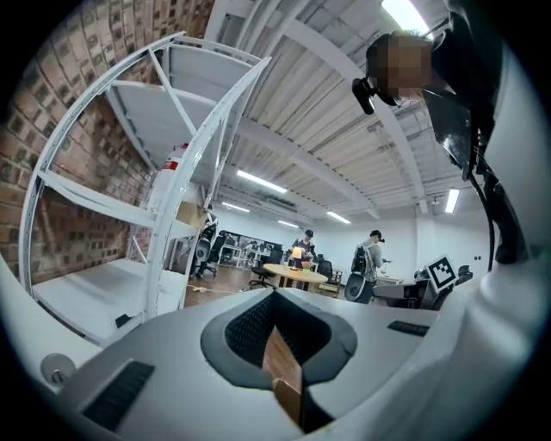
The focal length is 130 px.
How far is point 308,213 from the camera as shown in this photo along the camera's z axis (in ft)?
16.986

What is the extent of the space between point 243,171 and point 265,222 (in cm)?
307.9

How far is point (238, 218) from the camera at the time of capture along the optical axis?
514.7cm

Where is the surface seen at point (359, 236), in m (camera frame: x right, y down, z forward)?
(2.958, 0.671, 4.230)

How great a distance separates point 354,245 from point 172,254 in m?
5.390

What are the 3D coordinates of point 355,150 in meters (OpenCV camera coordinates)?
(1.457, -1.254, 2.048)

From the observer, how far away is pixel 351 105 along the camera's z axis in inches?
51.19

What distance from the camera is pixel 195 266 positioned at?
2.371 metres

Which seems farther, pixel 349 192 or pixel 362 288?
pixel 349 192

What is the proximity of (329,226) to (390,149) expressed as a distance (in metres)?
3.926

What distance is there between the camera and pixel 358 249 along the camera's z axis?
191.1 centimetres

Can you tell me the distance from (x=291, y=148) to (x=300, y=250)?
1820 mm

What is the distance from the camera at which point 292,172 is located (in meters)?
3.189

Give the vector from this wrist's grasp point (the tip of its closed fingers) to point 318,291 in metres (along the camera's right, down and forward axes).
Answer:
(1.192, 2.074, 3.265)

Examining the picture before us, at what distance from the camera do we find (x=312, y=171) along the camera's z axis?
2.539m

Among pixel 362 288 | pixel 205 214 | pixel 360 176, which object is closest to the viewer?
pixel 205 214

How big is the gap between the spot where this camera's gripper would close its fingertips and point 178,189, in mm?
310

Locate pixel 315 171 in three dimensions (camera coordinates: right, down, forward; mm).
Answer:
(779, -939, 2521)

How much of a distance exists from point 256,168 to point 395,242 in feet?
15.537

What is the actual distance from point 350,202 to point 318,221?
182.9 centimetres

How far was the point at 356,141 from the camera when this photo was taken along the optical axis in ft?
6.096

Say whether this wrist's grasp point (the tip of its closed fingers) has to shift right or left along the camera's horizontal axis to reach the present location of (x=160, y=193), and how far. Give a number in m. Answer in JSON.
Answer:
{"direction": "left", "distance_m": 0.453}

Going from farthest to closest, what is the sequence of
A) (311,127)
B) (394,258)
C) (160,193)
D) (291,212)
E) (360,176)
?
(291,212), (394,258), (360,176), (311,127), (160,193)

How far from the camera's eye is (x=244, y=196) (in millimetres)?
4848

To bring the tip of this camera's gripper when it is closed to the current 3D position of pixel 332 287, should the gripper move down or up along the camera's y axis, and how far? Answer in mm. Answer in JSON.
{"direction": "down", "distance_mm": 2102}

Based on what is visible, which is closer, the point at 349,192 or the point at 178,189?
the point at 178,189

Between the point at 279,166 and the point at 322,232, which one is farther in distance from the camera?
the point at 322,232
